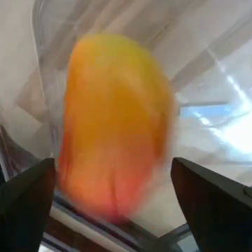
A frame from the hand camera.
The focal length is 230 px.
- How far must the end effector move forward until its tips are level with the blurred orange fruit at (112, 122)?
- 0.7 centimetres
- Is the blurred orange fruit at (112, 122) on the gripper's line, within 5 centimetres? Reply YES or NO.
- YES
